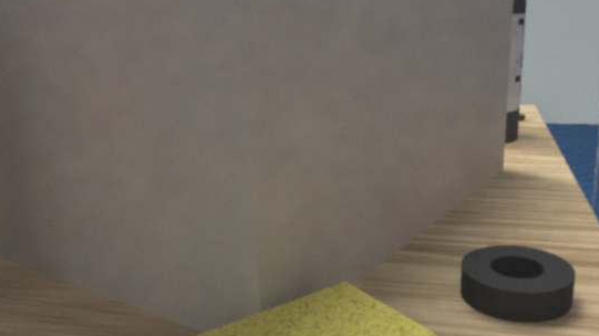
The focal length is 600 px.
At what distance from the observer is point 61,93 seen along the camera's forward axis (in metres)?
0.36

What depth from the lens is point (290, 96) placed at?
0.30m

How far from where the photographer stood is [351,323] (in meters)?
0.29

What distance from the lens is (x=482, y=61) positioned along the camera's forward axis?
1.730 ft

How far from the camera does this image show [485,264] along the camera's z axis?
14.21 inches

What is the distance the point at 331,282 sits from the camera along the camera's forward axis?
0.36 m

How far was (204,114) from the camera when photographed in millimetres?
296

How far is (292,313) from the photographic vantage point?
0.30 meters

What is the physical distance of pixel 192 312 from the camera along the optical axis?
34.1cm
